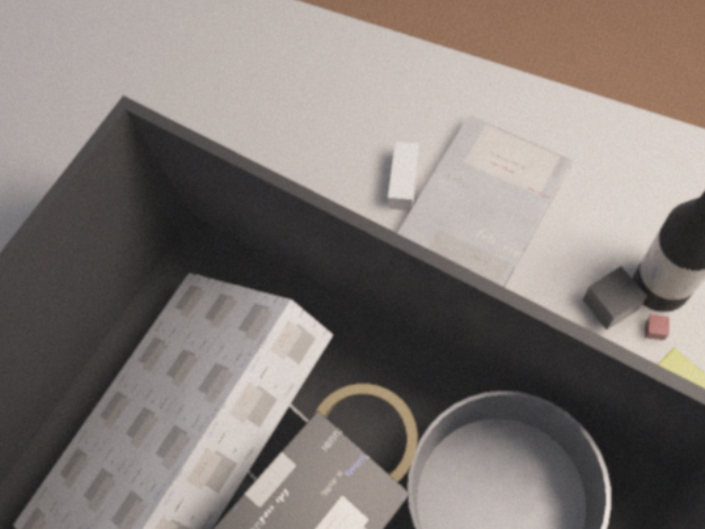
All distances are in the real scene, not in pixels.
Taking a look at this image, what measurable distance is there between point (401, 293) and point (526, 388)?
162 mm

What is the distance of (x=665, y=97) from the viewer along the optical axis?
5.531 ft

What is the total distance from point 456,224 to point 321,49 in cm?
29.1

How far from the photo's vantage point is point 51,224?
728 millimetres

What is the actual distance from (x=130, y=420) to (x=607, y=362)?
423 mm

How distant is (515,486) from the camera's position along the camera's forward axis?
797 mm

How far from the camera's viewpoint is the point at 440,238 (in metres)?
0.888

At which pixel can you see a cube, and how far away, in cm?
(613, 297), 82.3 cm

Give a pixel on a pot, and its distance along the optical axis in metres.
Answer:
(499, 506), 0.791 metres

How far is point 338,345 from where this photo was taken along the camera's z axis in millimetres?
871

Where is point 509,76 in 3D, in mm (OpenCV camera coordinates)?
(183, -219, 978)

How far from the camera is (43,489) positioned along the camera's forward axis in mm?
794

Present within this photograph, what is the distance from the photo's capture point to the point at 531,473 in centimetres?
80.0

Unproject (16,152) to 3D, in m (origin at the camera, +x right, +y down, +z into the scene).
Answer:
(-0.397, -0.132, 1.003)

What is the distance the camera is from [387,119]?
97.2 cm

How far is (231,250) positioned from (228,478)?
0.297m
